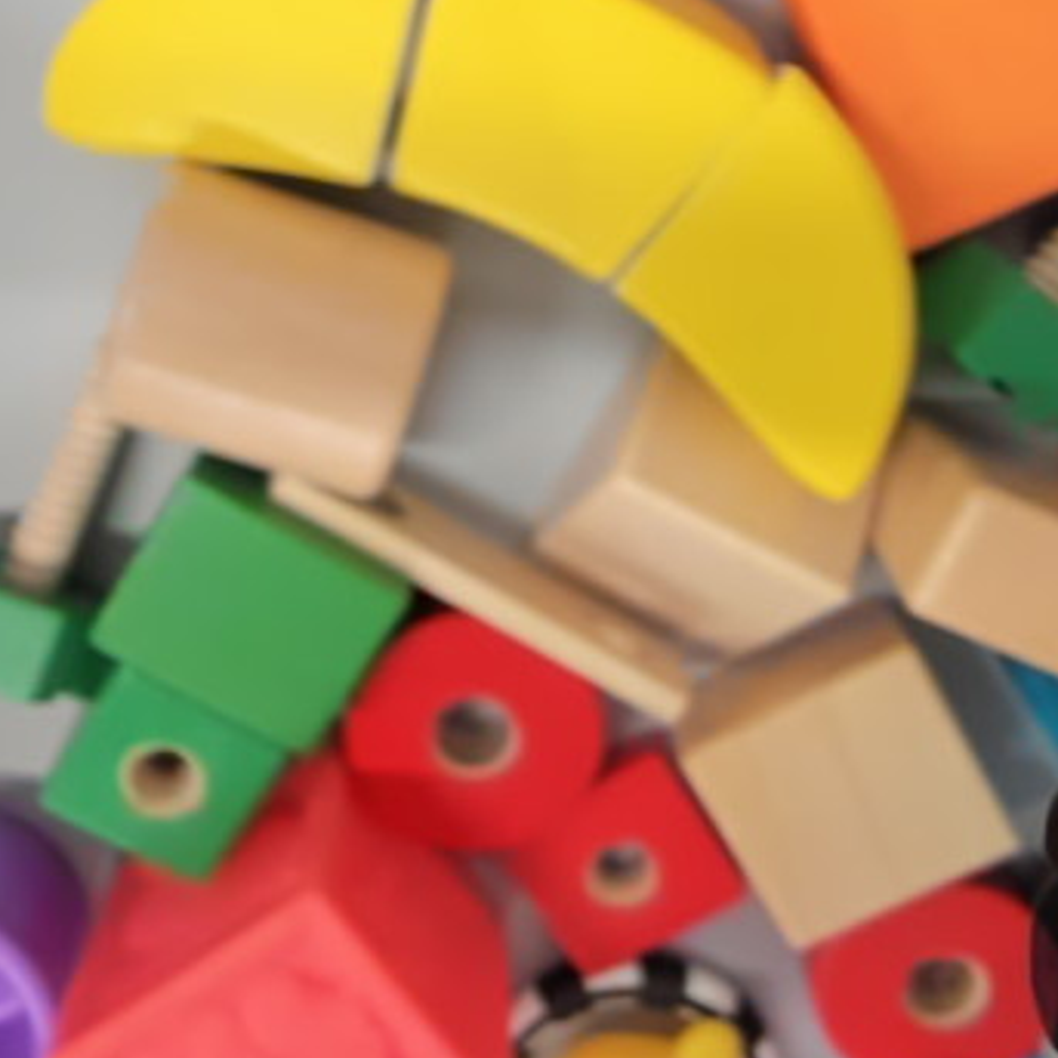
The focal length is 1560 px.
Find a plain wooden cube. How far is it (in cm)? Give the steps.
Pixel: (828, 760)
Endpoints: (773, 649), (900, 903)
Size in the image = sqrt((900 - 773)^2 + (903 - 649)^2) = 284 px
True size: about 5.0 cm
Distance = focal length * true size / size in the image = 1560 * 5.0 / 284 = 27.5 cm
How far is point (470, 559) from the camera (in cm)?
26.4
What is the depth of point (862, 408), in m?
0.237
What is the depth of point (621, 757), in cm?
28.9
